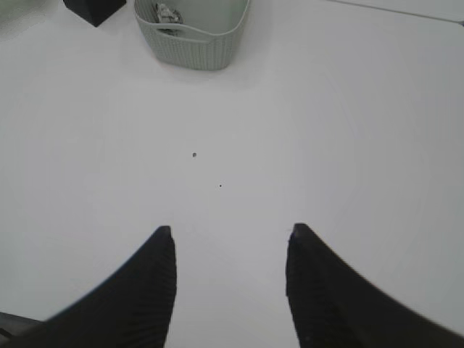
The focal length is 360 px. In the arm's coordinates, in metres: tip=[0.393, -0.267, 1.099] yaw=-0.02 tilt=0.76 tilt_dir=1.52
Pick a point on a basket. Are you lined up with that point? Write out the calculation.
Basket: at (191, 43)
Going straight down, the gripper lands at: (216, 270)
Gap right in the image ~ -0.035 m
Gap up in the image ~ 0.290 m
Image right, in the arm's axes = (cos(yaw), sin(yaw)) = (cos(-0.02), sin(-0.02)) = (1.000, -0.020)
Image up, in the arm's axes = (-sin(yaw), cos(yaw)) = (0.020, 1.000)
Move = gap right * image right + gap up * image up = -0.035 * (1.000, -0.020) + 0.290 * (0.020, 1.000) = (-0.029, 0.291) m
Target = tip + move = (0.393, -0.267) + (-0.029, 0.291) = (0.364, 0.024) m
Distance to move = sqrt((-0.029)**2 + 0.291**2) = 0.292 m
Lined up (within 0.02 m)? 0.292 >= 0.02, so no
